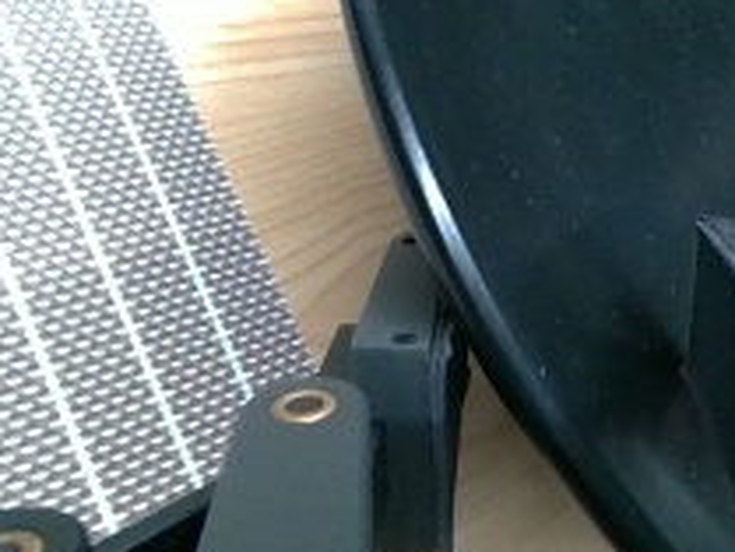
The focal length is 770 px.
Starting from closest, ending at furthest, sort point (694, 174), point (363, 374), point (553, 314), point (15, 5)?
point (363, 374) → point (553, 314) → point (15, 5) → point (694, 174)

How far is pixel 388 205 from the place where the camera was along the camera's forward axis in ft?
0.527

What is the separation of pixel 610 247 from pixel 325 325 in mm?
54

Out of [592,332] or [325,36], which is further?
[325,36]

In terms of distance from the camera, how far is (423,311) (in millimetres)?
85

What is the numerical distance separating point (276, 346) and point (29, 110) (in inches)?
2.17

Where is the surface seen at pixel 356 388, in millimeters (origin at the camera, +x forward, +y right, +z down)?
(76, -1, 11)

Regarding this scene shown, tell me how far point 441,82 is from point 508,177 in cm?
1.8

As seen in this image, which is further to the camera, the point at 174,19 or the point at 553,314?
the point at 174,19

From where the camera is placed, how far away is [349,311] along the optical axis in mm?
148

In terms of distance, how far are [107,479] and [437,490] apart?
6.0cm

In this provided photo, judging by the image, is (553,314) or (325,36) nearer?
(553,314)

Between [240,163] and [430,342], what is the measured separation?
0.265 ft

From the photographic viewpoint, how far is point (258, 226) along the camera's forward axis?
146mm

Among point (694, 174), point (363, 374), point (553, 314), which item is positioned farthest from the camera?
point (694, 174)

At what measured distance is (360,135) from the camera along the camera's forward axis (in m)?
0.164

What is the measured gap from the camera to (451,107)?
0.113m

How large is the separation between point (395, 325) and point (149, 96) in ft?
0.275

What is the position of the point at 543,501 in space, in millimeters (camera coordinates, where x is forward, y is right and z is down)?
(151, 35, 45)

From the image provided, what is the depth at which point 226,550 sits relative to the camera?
0.058 metres

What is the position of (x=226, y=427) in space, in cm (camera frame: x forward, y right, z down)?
(13.0, -2.2, 2.4)

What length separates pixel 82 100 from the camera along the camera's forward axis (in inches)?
5.48

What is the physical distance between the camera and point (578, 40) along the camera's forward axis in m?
0.160
